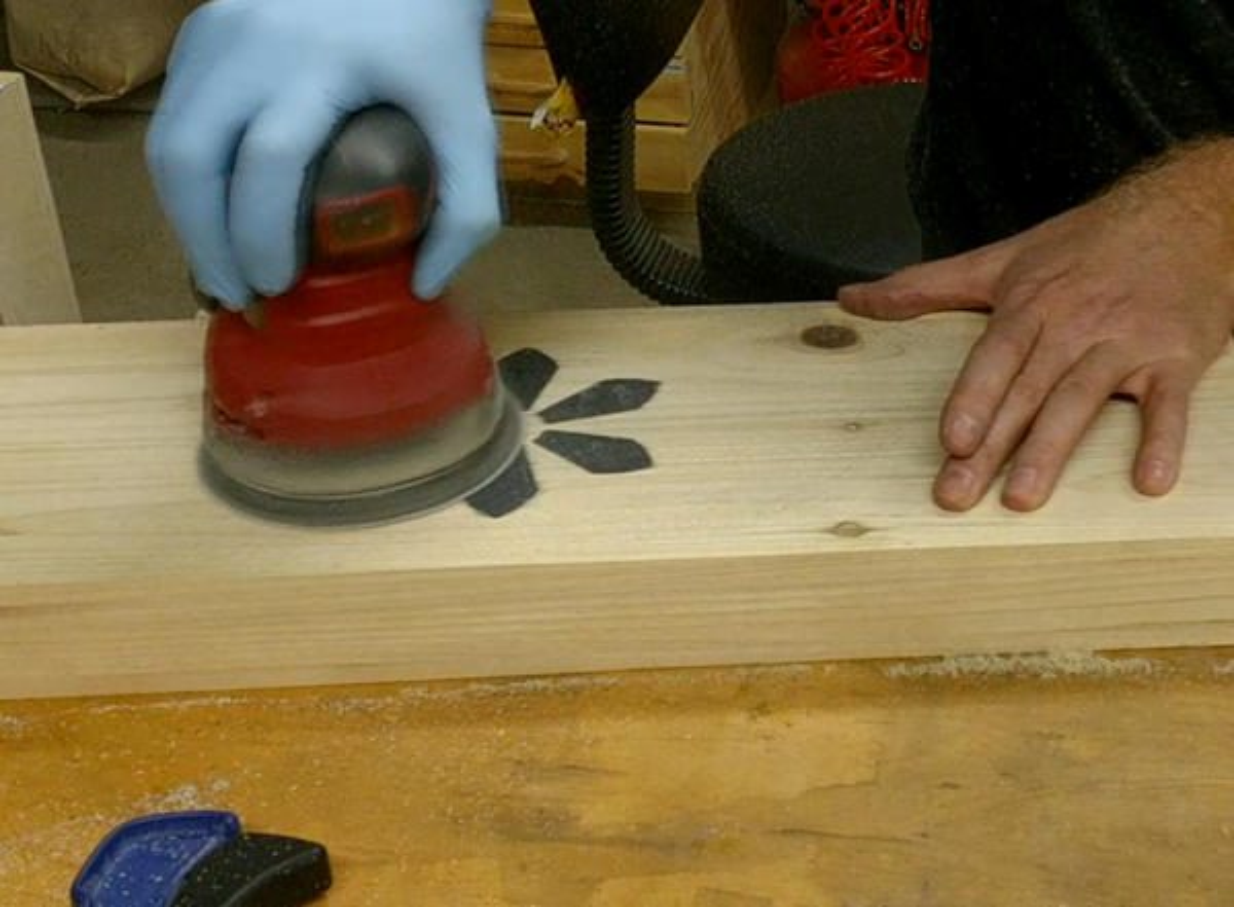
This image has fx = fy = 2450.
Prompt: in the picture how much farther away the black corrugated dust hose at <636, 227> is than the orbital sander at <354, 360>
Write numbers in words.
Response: Five hundred thirteen millimetres.

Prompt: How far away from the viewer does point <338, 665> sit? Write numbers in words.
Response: Nine hundred fourteen millimetres.

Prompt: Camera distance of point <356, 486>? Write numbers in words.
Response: Nine hundred twenty millimetres.

